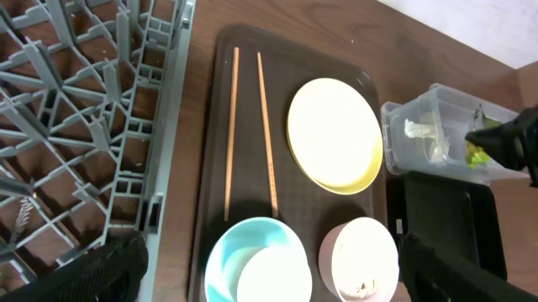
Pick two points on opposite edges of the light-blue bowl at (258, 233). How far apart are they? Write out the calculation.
True size ≈ 11.0 cm
Edge pixels: (204, 276), (295, 234)
Apparent size = sqrt((295 - 204)^2 + (276 - 234)^2) = 100 px
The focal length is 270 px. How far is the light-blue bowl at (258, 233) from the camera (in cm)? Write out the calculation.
Depth = focal length * true size / apparent size = 270 * 11.0 / 100 = 29.7 cm
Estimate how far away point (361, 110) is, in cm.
46.7
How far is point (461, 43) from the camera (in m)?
0.72
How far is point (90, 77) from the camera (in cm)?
29.8
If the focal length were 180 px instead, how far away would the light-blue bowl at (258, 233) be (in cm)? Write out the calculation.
Depth = focal length * true size / apparent size = 180 * 11.0 / 100 = 19.8 cm
